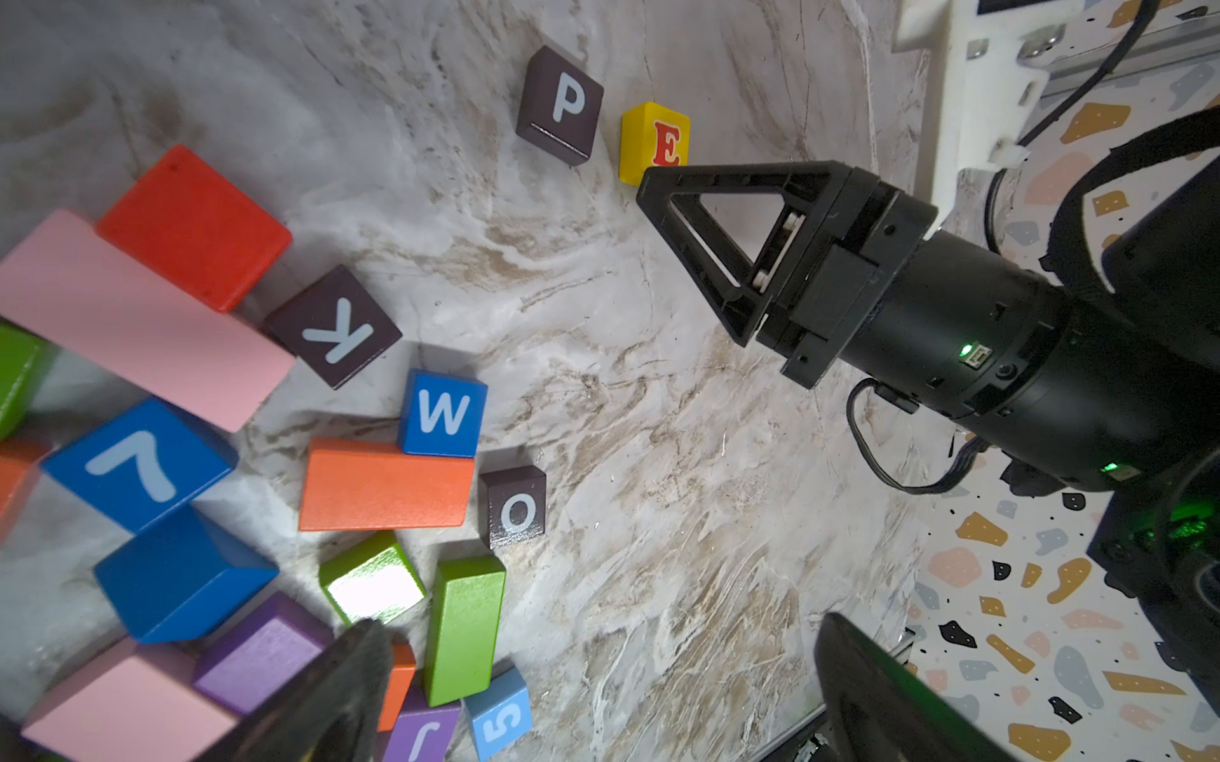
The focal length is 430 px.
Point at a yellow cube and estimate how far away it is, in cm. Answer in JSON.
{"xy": [654, 128], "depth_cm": 19.7}
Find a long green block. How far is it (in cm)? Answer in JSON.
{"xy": [467, 588], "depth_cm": 19.4}
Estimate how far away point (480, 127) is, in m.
0.17
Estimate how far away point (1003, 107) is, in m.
0.14
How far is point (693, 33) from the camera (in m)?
0.22
